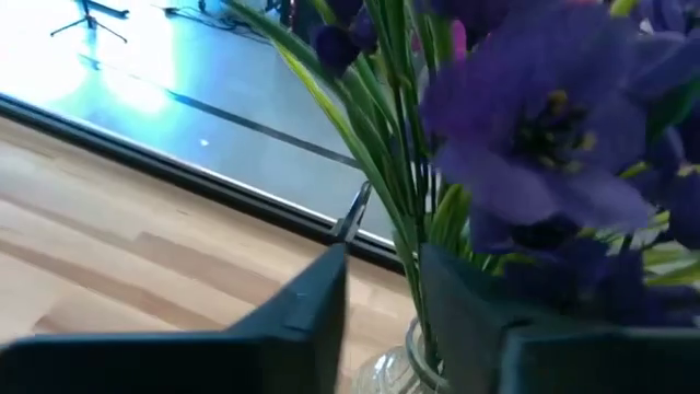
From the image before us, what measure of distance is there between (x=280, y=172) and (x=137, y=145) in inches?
53.93

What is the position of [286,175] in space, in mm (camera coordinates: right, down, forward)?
(-353, -109, 1790)

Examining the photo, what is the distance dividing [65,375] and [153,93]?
7.817ft

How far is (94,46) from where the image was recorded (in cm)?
224.3

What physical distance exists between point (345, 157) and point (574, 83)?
77.58 inches

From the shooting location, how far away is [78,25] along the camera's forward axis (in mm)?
2397

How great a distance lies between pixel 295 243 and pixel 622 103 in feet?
1.17

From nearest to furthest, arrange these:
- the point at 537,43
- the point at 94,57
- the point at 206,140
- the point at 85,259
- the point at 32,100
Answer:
the point at 537,43 < the point at 85,259 < the point at 32,100 < the point at 206,140 < the point at 94,57

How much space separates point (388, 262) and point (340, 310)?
31.6 centimetres

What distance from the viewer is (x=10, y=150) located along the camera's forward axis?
1.298ft

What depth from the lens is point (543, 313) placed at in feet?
0.21

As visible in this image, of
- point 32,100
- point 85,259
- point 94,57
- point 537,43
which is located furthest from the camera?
point 94,57

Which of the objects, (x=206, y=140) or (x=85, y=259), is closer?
(x=85, y=259)

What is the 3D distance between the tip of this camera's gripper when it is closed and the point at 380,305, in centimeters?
27.1

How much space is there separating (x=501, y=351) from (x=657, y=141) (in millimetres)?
54

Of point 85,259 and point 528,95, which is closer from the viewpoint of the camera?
point 528,95

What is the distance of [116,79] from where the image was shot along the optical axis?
205.3cm

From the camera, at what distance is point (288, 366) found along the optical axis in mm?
44

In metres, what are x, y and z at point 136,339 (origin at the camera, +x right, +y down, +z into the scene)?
(-0.022, 0.014, 0.035)

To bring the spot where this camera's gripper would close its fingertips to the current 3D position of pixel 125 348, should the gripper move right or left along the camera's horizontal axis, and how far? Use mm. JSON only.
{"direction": "left", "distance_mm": 33}

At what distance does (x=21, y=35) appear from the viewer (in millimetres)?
2137

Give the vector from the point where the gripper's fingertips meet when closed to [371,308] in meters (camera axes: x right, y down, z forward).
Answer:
(0.005, 0.094, 0.252)

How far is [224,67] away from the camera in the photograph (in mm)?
2456

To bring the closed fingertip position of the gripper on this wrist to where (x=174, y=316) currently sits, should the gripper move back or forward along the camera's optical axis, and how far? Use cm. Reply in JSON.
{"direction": "forward", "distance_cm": 19.7}

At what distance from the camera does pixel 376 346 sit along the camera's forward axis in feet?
1.09

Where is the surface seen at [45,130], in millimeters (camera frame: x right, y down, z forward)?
(-380, -81, 429)

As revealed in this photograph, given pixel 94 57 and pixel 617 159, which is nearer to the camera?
pixel 617 159
